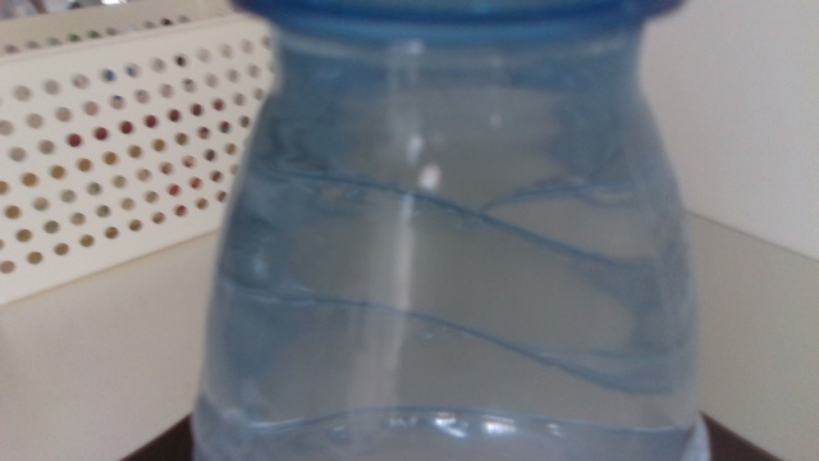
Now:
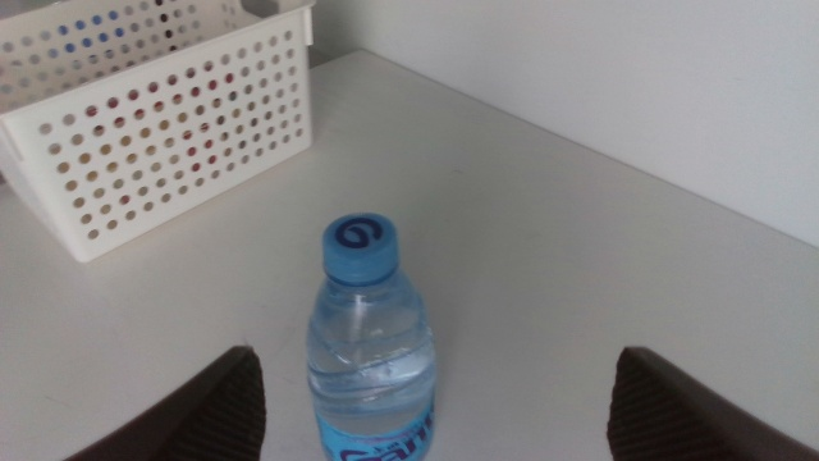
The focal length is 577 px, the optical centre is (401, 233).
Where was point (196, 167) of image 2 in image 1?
[156, 197]
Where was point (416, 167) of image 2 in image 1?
hidden
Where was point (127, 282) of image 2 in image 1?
[30, 329]
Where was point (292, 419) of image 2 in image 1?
out of view
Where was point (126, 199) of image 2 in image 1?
[53, 225]
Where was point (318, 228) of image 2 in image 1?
hidden
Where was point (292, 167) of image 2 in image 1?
hidden
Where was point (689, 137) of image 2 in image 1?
out of view
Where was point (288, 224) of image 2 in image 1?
hidden
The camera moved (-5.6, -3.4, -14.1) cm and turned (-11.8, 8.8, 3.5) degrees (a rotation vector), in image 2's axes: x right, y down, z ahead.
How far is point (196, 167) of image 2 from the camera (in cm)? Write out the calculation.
Same point in image 1: (156, 197)
Lens distortion: small
With the camera's turn undone = (156, 197) rotated by (11.8, -8.8, -3.5) degrees = (26, 86)
Parallax in x = 26 - 196 = -170 px
Pixels from centre = 26 - 401 = -375 px
Depth = (focal length * move right - pixels from centre * move ahead) / parallax = (577 * (-5.6) - (-375) * (-14.1)) / (-170) = (-3231.2 - 5287.5) / (-170) = -8518.7 / (-170) = 50.1 cm
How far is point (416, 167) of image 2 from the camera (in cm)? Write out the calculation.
Same point in image 1: hidden, so can't triangulate
Depth by eye: about 57.7 cm
